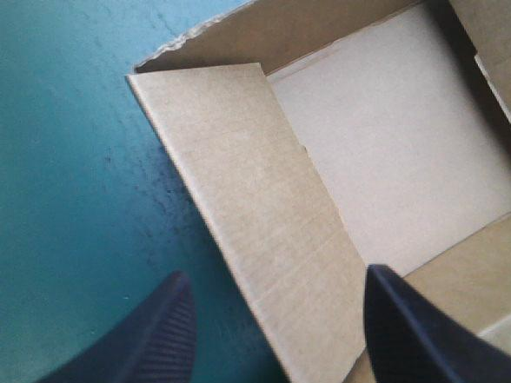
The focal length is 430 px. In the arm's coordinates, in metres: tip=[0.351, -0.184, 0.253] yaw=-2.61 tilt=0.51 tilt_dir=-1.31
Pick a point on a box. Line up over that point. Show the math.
Box: at (339, 136)
Spot straight below the gripper: (254, 278)
Gap right in the picture ≈ 0.074 m
Gap up in the picture ≈ 0.091 m
Picture right, in the arm's axes = (cos(yaw), sin(yaw)) = (cos(-2.61), sin(-2.61)) = (-0.862, -0.507)
Picture up, in the arm's axes = (-sin(yaw), cos(yaw)) = (0.507, -0.862)
Move = gap right × picture right + gap up × picture up = 0.074 × (-0.862, -0.507) + 0.091 × (0.507, -0.862) = (-0.018, -0.116) m
Goal = tip + move = (0.351, -0.184) + (-0.018, -0.116) = (0.333, -0.300) m
Distance to move = √((-0.018)² + (-0.116)²) = 0.117 m
Already lined up (within 0.02 m)? 0.117 ≥ 0.02, so no
